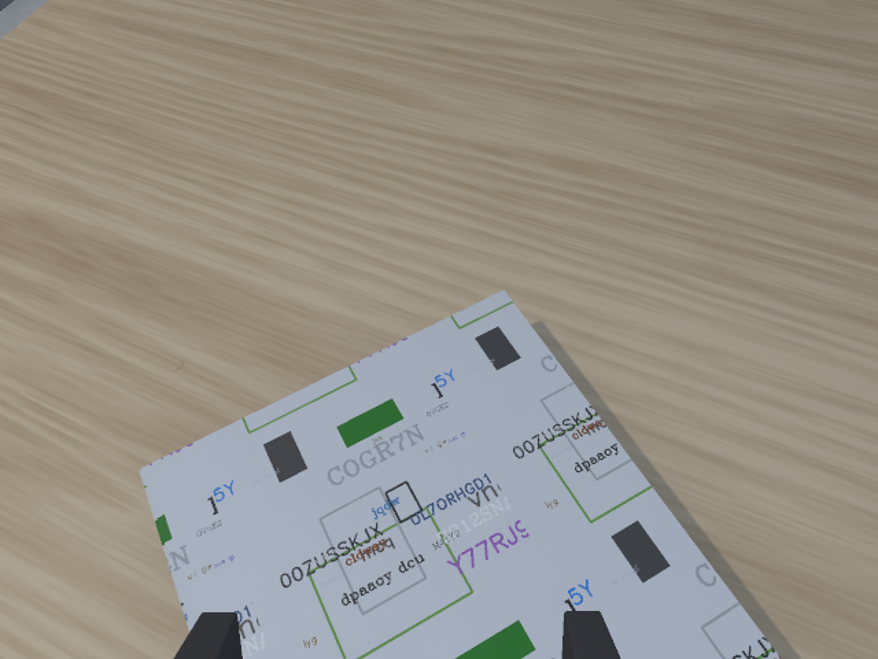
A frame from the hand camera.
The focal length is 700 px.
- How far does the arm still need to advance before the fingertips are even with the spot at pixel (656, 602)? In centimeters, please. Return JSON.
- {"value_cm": 4.0}
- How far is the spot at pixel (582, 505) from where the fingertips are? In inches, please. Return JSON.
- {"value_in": 3.0}
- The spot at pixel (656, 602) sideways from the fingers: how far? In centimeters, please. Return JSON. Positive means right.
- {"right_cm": 6.2}
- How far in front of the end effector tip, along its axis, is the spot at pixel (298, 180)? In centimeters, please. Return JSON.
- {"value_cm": 19.2}
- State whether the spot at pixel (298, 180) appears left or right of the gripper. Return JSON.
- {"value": "left"}
